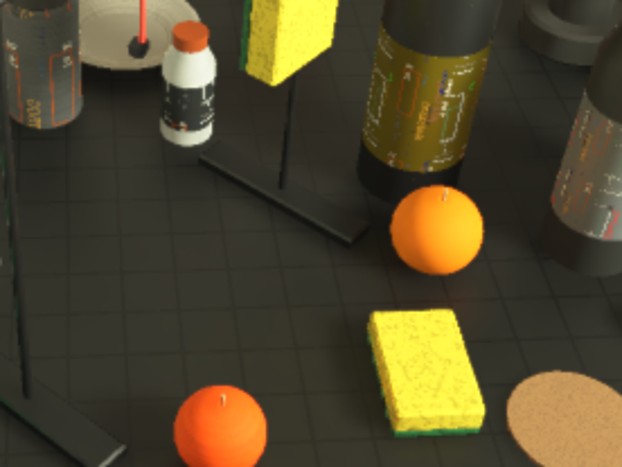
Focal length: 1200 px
In this image, the depth of the sponge seen at (424, 373) is roughly 0.864m.
In this image, the depth of pixel (526, 28) is roughly 1.213m.
In this image, the depth of pixel (19, 48) is roughly 0.990m.
In this image, the depth of pixel (131, 66) is roughly 1.107m.
